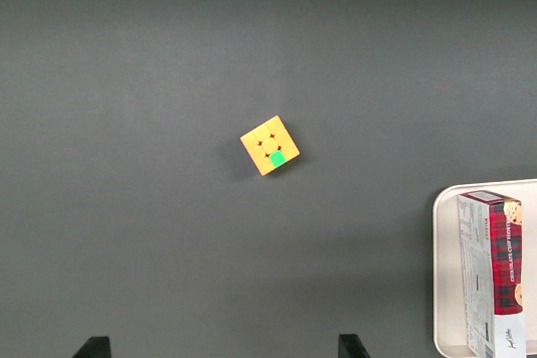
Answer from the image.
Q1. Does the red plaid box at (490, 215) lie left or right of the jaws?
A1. For the red plaid box at (490, 215), it's right.

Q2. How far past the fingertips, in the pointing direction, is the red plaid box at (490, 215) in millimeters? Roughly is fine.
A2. 316 millimeters from the fingertips.

